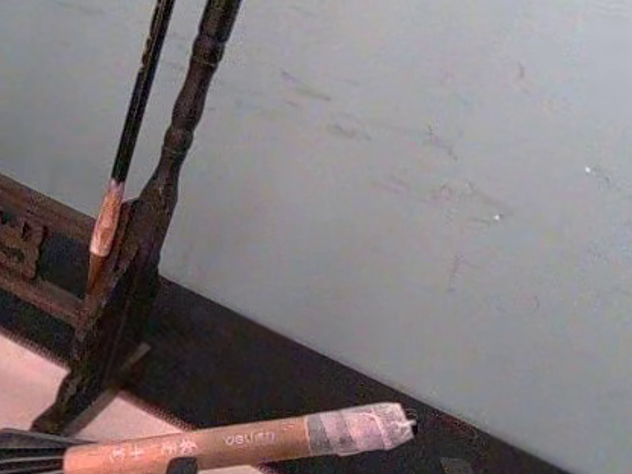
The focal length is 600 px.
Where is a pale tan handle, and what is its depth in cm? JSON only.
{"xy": [353, 430], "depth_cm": 18.9}
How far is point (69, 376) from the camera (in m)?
0.282
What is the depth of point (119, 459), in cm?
19.4
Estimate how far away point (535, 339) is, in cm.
43.2
